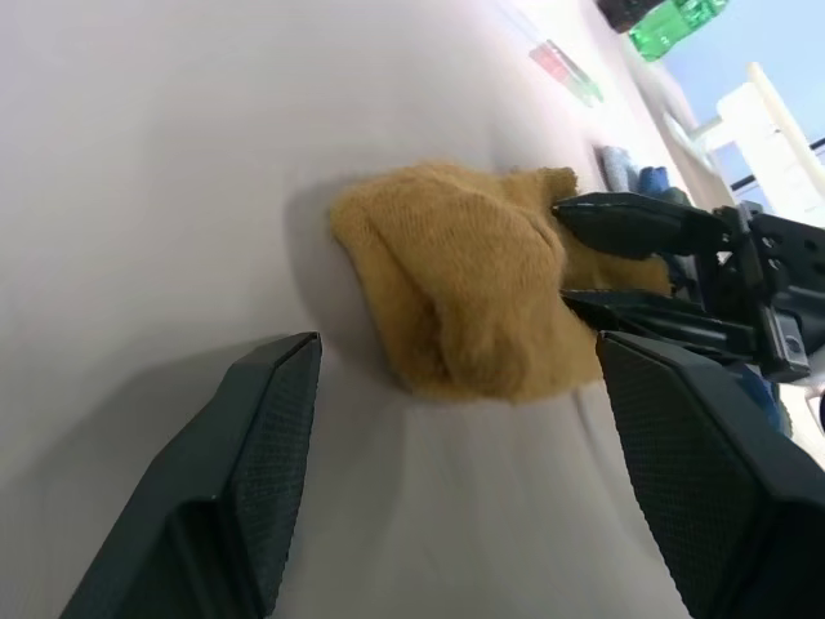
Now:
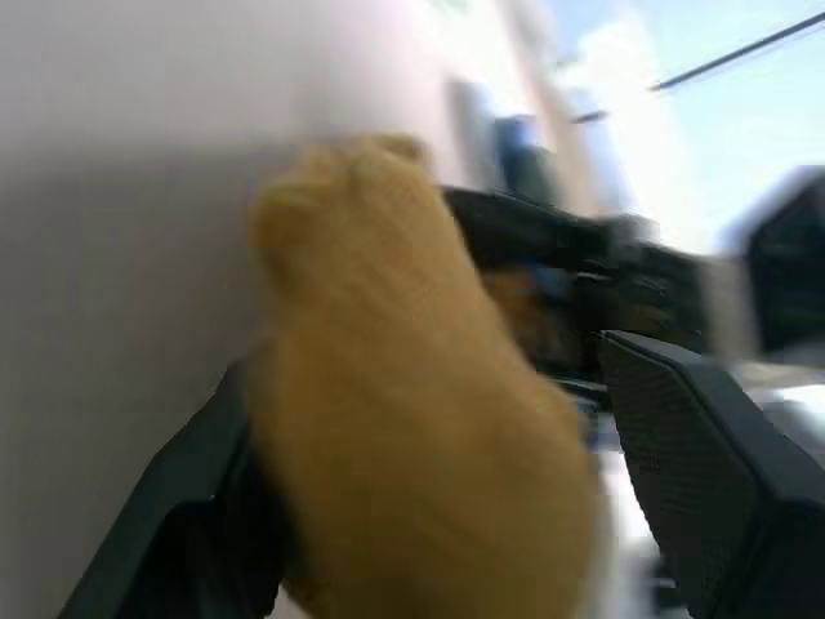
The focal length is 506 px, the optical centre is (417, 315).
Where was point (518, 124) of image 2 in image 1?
[659, 171]
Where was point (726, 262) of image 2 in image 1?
out of view
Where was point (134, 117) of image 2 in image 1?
[407, 161]
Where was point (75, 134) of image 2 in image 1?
[383, 168]
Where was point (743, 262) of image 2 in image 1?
out of view
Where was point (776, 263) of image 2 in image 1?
out of view
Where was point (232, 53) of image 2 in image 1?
[449, 127]
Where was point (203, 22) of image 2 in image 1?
[432, 111]
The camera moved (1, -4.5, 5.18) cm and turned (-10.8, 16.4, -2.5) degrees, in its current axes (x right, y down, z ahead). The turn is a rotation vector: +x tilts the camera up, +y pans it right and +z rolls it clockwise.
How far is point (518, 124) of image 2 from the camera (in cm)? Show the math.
In image 1: (659, 171)
Lens distortion: small
Corrected for the turn = (659, 171) rotated by (10.8, -16.4, 2.5) degrees = (516, 87)
Shift in y = 87 - 124 = -37 px
Pixels from centre = 87 - 315 = -228 px
Depth = (focal length × move down - pixels from centre × move ahead) / shift = (506 × (-4.5) - (-228) × 5.18) / (-37) = (-2277 - (-1181.04)) / (-37) = -1095.96 / (-37) = 29.6 cm
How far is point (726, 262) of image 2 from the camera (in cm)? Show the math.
In image 1: out of view, so can't triangulate
Depth ≈ 16.2 cm
